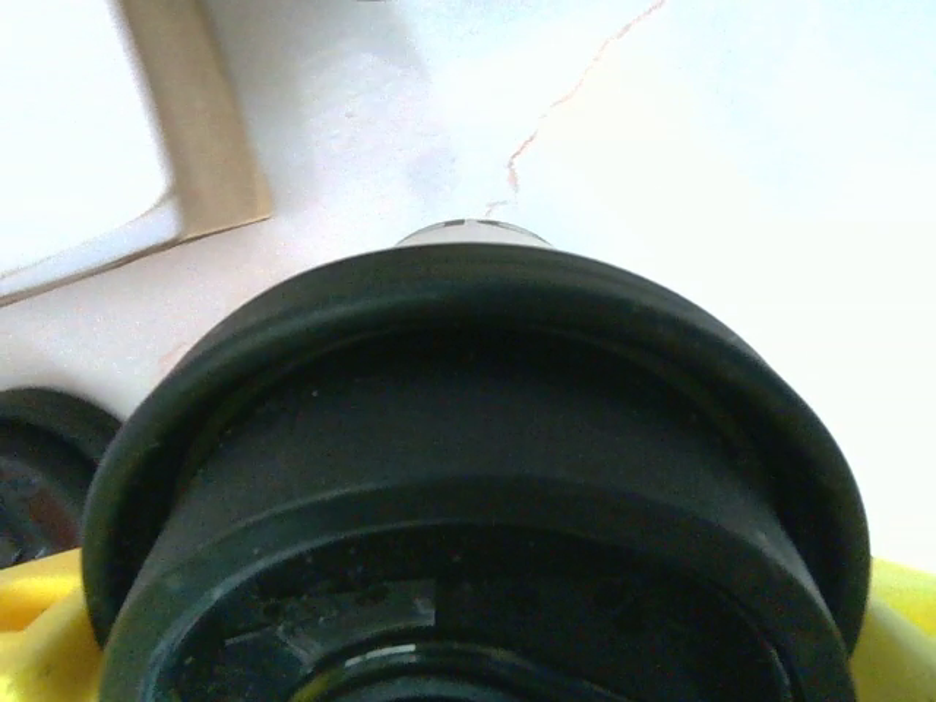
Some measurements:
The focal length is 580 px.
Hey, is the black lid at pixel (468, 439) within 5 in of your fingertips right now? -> yes
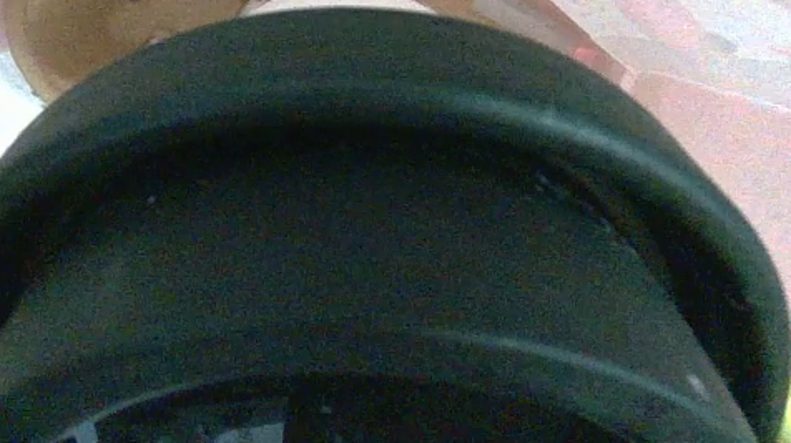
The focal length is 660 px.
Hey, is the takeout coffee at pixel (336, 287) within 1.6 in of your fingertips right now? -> no
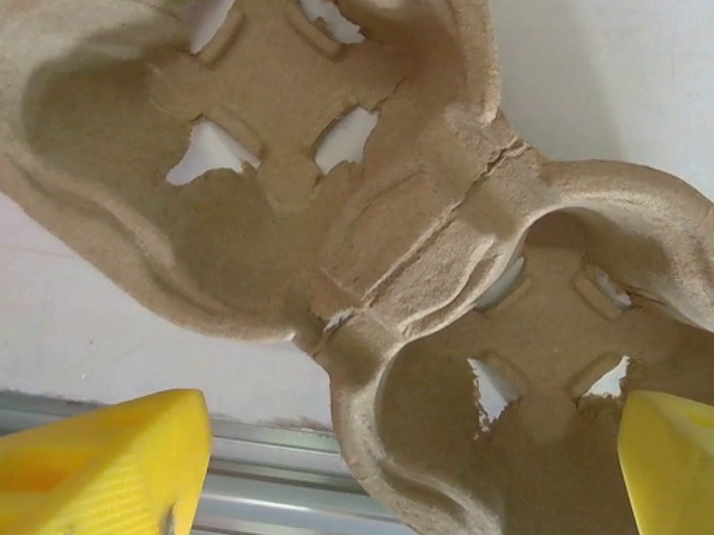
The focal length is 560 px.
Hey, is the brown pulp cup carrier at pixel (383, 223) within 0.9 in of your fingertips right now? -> no
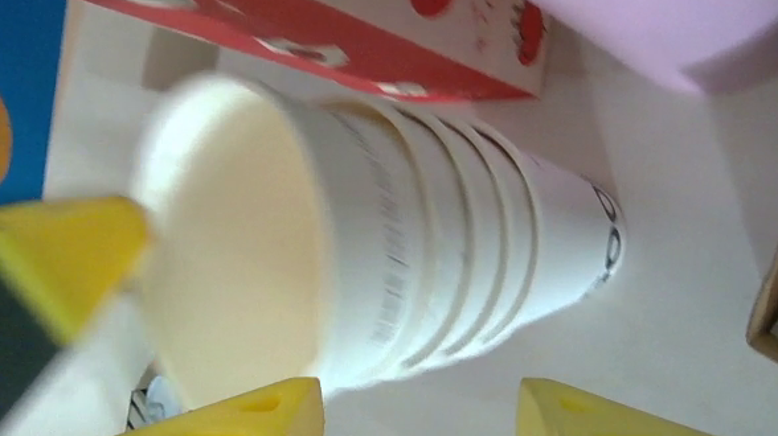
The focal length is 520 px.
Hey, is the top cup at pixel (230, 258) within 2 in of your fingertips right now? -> no
